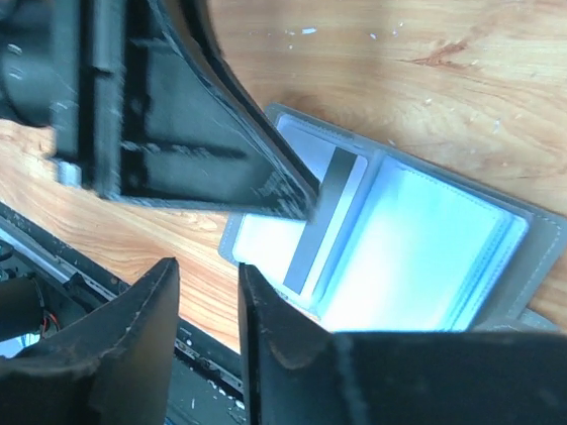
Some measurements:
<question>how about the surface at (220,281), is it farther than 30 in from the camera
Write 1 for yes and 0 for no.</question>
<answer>0</answer>
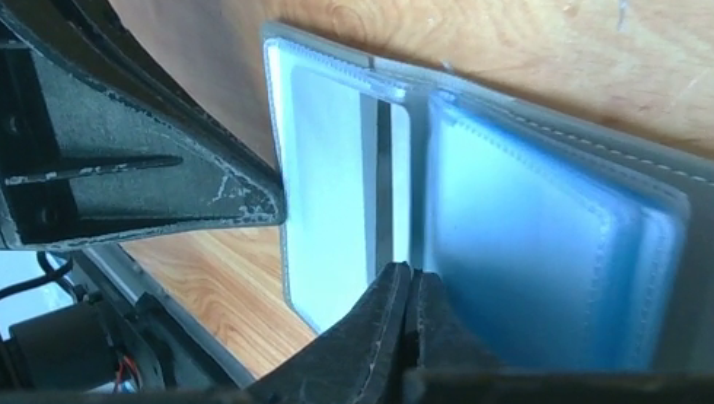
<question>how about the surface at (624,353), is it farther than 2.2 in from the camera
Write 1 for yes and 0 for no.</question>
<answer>1</answer>
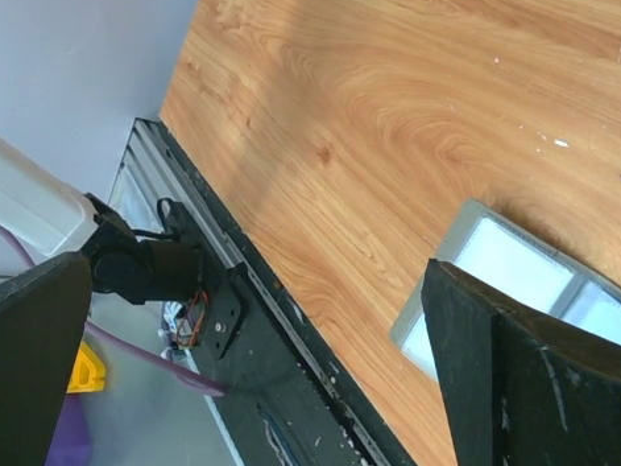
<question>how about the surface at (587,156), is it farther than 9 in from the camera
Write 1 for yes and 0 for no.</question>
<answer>1</answer>
